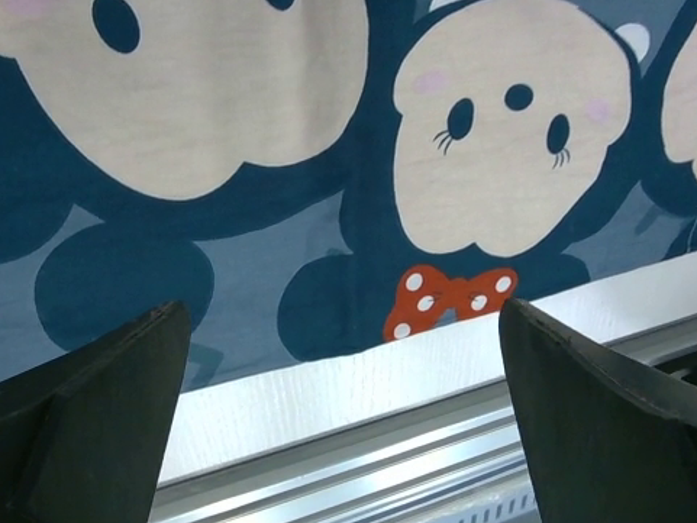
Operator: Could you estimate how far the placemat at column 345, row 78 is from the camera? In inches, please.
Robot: 8.9 in
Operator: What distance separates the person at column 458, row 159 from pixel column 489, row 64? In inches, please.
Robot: Person not visible
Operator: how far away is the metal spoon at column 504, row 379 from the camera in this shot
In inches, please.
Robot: Not in frame
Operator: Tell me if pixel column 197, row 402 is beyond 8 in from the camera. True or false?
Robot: True
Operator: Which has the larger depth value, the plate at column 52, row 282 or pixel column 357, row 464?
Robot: Not in this picture
